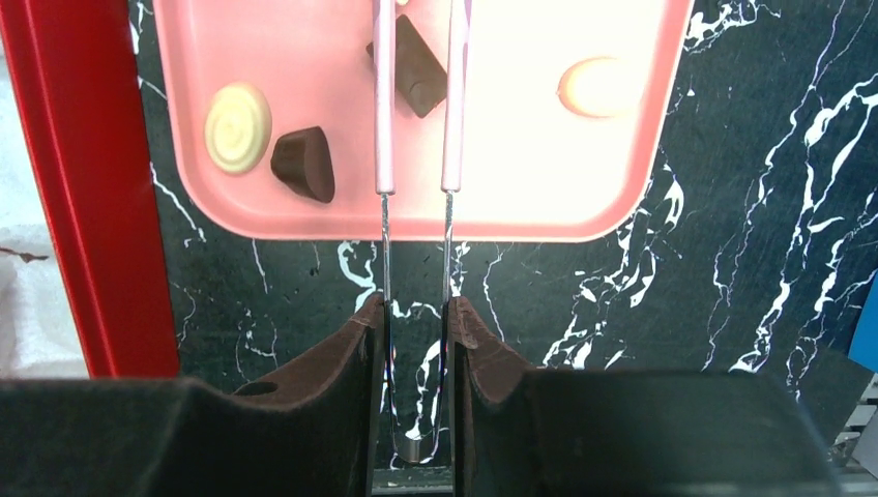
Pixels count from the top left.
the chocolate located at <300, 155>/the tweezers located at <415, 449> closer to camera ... the chocolate
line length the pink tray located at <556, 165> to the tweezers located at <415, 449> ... 0.20 meters
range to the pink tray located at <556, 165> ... 0.23 meters
